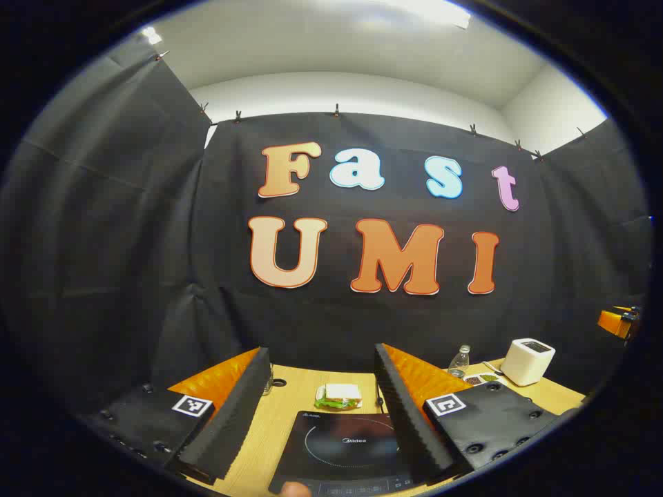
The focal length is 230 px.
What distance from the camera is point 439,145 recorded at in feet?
2.917

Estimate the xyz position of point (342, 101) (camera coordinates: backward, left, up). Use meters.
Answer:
(-0.979, -0.076, 0.938)

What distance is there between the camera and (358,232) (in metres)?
0.842

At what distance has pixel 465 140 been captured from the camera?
0.890 meters

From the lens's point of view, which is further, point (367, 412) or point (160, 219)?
point (160, 219)

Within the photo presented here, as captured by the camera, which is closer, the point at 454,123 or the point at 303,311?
the point at 303,311

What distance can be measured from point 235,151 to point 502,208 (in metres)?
1.361

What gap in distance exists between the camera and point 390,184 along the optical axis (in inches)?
34.08

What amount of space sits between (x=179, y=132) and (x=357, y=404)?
1.312m

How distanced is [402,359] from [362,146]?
99.7 cm

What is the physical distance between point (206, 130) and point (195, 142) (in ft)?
0.446

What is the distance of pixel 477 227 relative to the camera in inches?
32.73

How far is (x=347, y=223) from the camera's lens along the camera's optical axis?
848 mm

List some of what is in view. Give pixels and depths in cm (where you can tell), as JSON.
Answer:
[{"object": "black induction cooktop", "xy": [347, 445]}, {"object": "wooden table", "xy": [291, 407], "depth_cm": 45.5}, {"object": "white box-shaped appliance", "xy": [527, 360]}]

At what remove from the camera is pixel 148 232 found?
571 millimetres

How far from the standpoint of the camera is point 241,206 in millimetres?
890

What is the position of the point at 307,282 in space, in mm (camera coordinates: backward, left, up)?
(-825, 90, -147)
